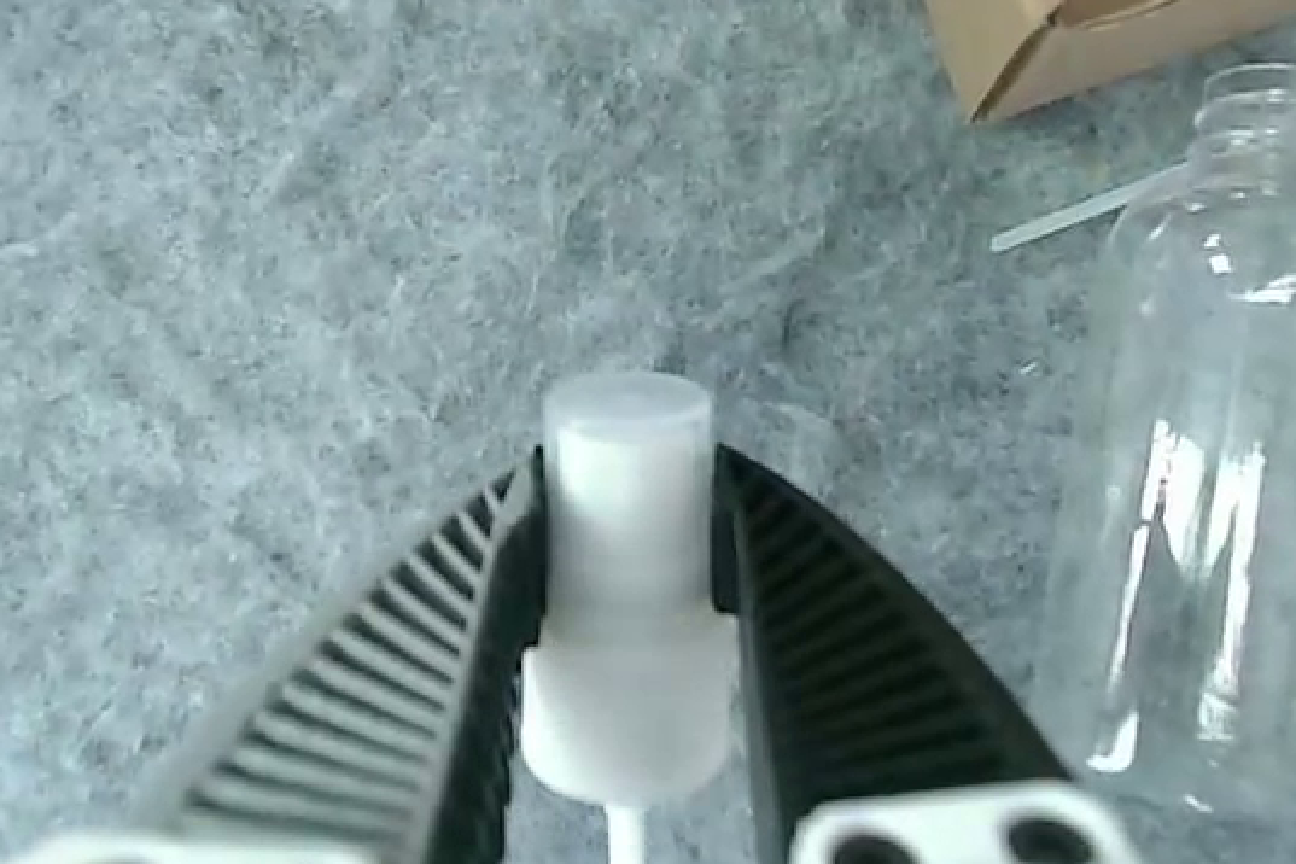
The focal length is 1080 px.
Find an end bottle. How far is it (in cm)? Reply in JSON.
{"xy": [1222, 483], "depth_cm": 18.4}
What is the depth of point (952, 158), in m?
0.194
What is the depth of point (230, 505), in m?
0.204
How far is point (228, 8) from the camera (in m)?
0.210
